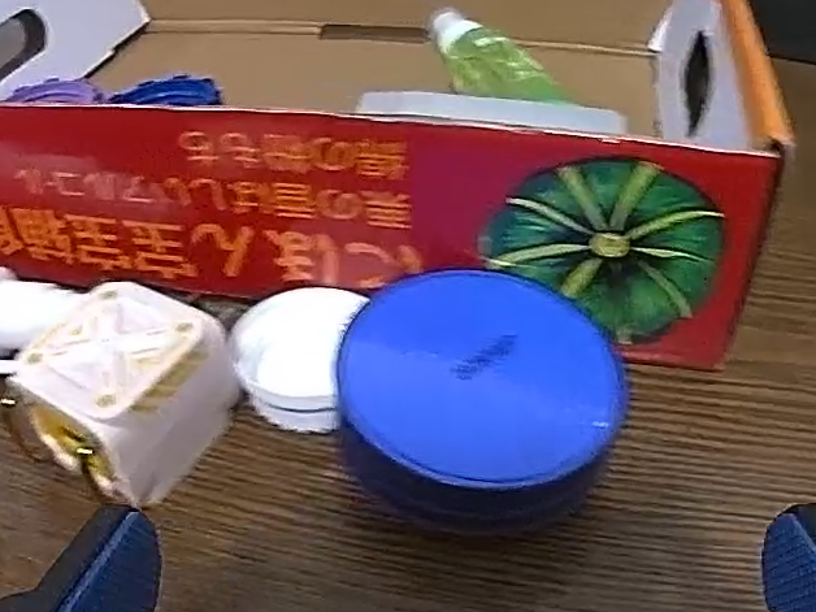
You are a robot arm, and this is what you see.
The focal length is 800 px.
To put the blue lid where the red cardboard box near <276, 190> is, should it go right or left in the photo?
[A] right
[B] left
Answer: B
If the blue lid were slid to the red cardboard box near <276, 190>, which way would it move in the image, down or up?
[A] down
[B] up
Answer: B
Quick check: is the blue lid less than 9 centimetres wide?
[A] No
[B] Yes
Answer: B
